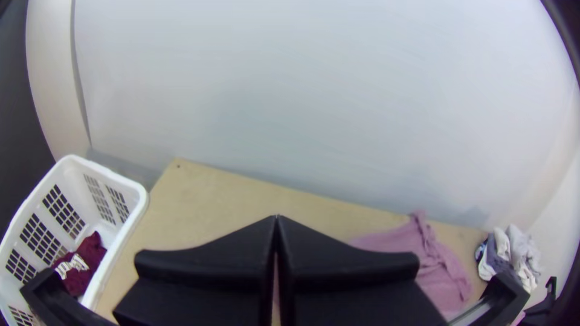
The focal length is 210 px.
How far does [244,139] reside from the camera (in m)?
0.436

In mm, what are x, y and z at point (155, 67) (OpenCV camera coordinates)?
(-243, -201, 338)

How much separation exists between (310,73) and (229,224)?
0.312m

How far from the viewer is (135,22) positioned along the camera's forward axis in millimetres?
270

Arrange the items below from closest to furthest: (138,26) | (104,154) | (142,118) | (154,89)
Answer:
(138,26), (154,89), (142,118), (104,154)

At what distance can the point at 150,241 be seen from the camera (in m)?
0.309

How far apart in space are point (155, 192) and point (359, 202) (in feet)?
1.621

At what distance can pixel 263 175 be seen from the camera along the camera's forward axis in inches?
19.31

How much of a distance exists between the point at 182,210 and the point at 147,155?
0.750ft

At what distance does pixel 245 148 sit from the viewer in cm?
44.9

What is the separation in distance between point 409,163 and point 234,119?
1.369ft

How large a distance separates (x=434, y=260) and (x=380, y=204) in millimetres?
225

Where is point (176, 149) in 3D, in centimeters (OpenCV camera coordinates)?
(-24.1, -4.2, 46.5)

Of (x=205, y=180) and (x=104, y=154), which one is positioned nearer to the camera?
(x=205, y=180)

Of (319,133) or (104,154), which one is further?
(104,154)

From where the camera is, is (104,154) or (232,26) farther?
(104,154)

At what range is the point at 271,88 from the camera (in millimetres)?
360

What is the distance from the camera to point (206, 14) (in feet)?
0.896

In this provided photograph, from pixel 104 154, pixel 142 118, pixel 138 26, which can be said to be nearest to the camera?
pixel 138 26

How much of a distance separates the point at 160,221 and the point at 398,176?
1.781ft

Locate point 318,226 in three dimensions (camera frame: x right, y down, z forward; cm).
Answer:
(8.8, 12.4, 41.3)

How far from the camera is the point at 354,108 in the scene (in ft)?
1.206

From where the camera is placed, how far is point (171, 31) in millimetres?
290
